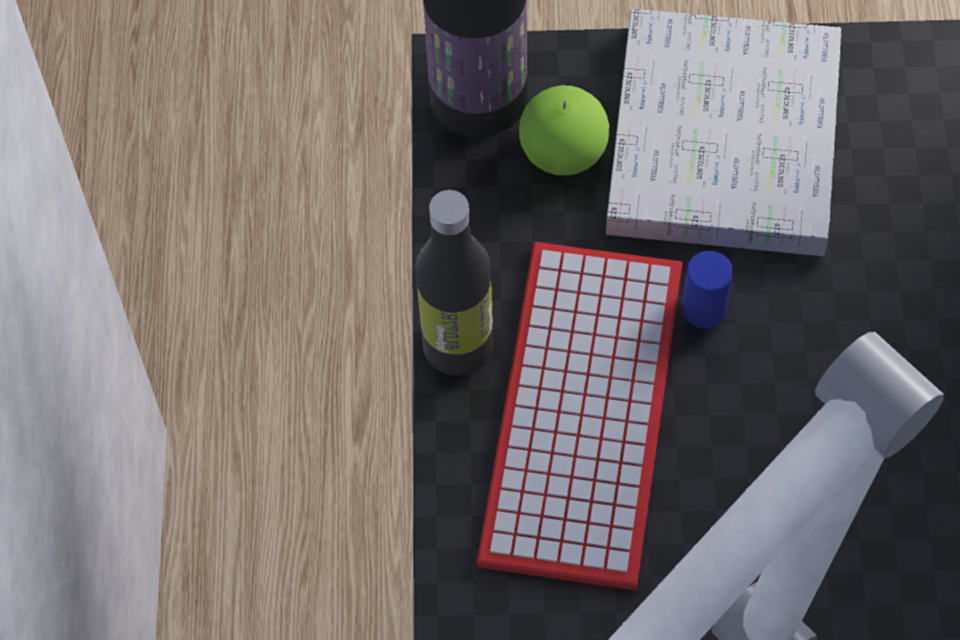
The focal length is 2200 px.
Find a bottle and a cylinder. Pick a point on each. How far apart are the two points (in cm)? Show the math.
Bottle: at (454, 290), depth ~ 174.5 cm
Cylinder: at (707, 289), depth ~ 182.8 cm
Offset across the image ~ 20.9 cm
Depth offset = 182.8 - 174.5 = 8.3 cm
Straight-line distance = sqrt(offset across the image**2 + depth offset**2) = sqrt(20.9**2 + 8.3**2) = 22.5 cm
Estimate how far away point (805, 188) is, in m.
1.914
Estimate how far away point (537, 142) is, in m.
1.914
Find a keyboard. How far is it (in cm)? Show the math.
Location: (581, 417)
Edge pixels: (505, 404), (658, 426)
Apparent span = sqrt((658 - 505)**2 + (426 - 404)**2) = 155 px
True span ~ 12.8 cm
Distance from the camera = focal length * true span / apparent span = 2200 * 12.8 / 155 = 181.7 cm
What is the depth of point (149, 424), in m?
2.693
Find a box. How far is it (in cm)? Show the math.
Location: (726, 132)
Edge pixels: (618, 120), (833, 142)
Apparent span = sqrt((833 - 618)**2 + (142 - 120)**2) = 216 px
True span ~ 18.9 cm
Distance from the camera = focal length * true span / apparent span = 2200 * 18.9 / 216 = 192.5 cm
